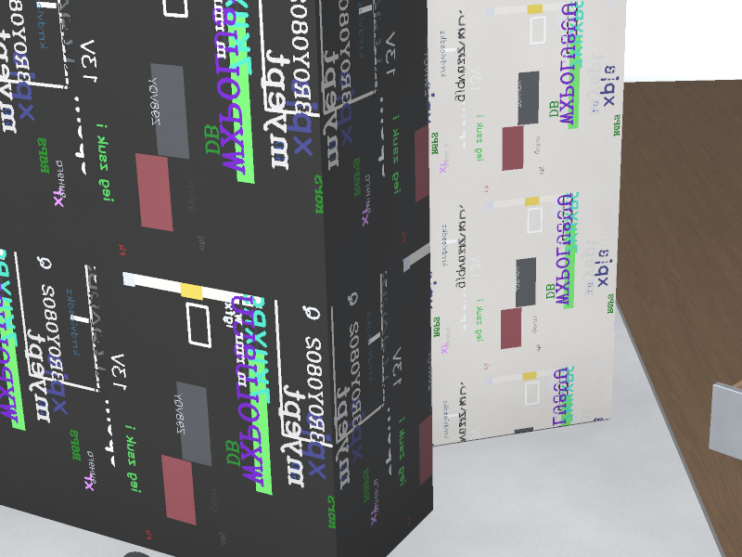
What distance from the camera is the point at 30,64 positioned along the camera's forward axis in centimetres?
37.0

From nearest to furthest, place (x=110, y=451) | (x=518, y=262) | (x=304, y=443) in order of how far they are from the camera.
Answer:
1. (x=304, y=443)
2. (x=110, y=451)
3. (x=518, y=262)

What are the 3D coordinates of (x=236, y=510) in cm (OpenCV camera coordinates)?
(-3.7, 6.3, 38.5)

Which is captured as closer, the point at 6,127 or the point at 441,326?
the point at 6,127

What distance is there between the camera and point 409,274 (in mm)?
386

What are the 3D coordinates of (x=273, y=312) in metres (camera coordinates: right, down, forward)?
(-0.025, 0.009, 0.357)

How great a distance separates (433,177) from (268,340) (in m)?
0.096

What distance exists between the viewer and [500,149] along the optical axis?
17.09 inches

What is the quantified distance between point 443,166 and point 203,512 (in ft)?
0.415

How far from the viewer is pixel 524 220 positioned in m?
0.444

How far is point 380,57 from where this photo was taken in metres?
0.353

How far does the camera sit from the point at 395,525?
40.2 cm

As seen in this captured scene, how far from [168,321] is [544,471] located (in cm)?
13.9

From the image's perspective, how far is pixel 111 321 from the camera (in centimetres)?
38.5

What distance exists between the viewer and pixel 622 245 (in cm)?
339.7

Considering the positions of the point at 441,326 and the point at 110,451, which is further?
the point at 441,326

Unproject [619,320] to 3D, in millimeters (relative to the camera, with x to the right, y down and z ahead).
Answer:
(99, 17, 561)

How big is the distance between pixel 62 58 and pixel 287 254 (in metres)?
0.079

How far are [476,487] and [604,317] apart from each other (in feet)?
0.241

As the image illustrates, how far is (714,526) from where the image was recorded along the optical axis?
2168 mm

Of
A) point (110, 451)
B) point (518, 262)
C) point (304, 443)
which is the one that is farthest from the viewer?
point (518, 262)

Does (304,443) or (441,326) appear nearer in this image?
(304,443)

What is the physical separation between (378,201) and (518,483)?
121 mm
